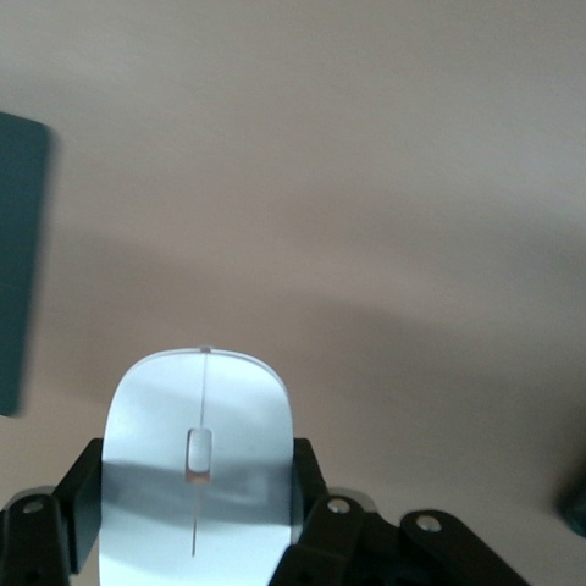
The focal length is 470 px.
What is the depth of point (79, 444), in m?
0.344
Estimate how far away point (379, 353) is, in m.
0.294
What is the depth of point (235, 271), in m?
0.290
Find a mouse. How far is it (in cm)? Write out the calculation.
Location: (198, 436)
Opposite edges: (103, 466), (291, 466)
Size in the image = 291 - 103 = 188 px
Physical size ≈ 5.3 cm
Distance from the camera = focal length * physical size / size in the image = 470 * 5.3 / 188 = 13.2 cm
